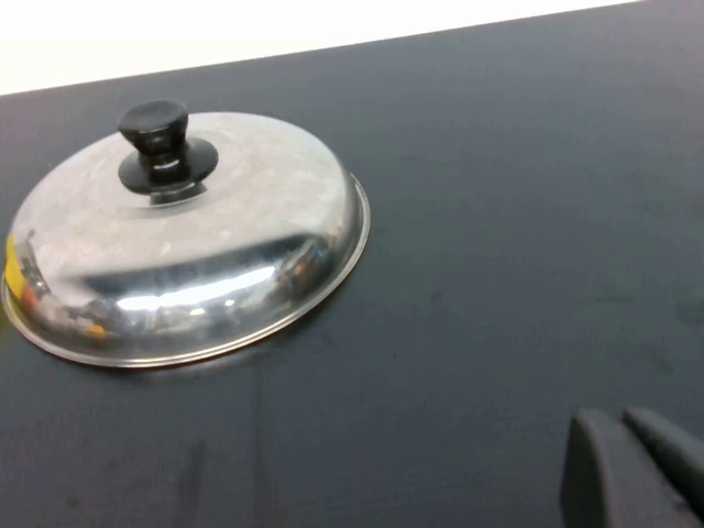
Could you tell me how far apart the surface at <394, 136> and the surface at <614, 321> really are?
209 mm
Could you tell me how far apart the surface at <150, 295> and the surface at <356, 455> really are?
119 mm
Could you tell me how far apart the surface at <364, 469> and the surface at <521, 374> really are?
84 mm
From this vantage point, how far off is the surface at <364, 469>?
266 mm
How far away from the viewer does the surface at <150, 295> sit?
305 mm
